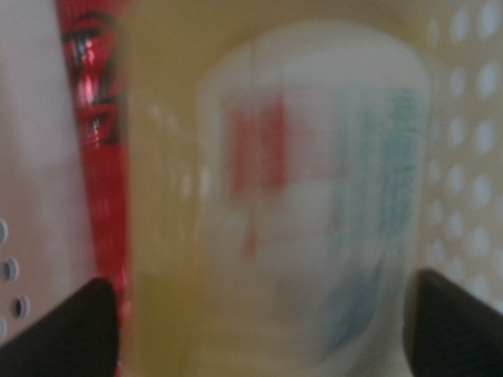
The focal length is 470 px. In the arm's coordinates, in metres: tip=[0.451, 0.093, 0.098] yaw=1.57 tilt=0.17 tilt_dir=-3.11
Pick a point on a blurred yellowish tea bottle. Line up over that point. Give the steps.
Blurred yellowish tea bottle: pixel (276, 189)
Where the gripper would land: (257, 213)
Error right in the picture ≈ 0.009 m
Error up in the picture ≈ 0.010 m
Picture right, in the arm's axes = (cos(yaw), sin(yaw)) = (cos(1.57), sin(1.57)) = (0.001, 1.000)
Picture up, in the arm's axes = (-sin(yaw), cos(yaw)) = (-1.000, 0.001)
Move = error right * picture right + error up * picture up = 0.009 * (0.001, 1.000) + 0.010 * (-1.000, 0.001) = (-0.010, 0.009) m
New position = tip + move = (0.451, 0.093) + (-0.010, 0.009) = (0.441, 0.102) m
Distance to move = sqrt((-0.010)^2 + 0.009^2) = 0.013 m
Lined up to begin with (within 0.02 m)? 0.013 < 0.02, so yes
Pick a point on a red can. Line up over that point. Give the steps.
Red can: pixel (92, 126)
Where the gripper would land: (257, 213)
Error right in the picture ≈ -0.067 m
Error up in the picture ≈ 0.041 m
Picture right, in the arm's axes = (cos(yaw), sin(yaw)) = (cos(1.57), sin(1.57)) = (0.001, 1.000)
Picture up, in the arm's axes = (-sin(yaw), cos(yaw)) = (-1.000, 0.001)
Move = error right * picture right + error up * picture up = -0.067 * (0.001, 1.000) + 0.041 * (-1.000, 0.001) = (-0.041, -0.067) m
New position = tip + move = (0.451, 0.093) + (-0.041, -0.067) = (0.410, 0.026) m
Distance to move = sqrt((-0.041)^2 + (-0.067)^2) = 0.079 m
Lined up to begin with (within 0.02 m)? 0.079 >= 0.02, so no
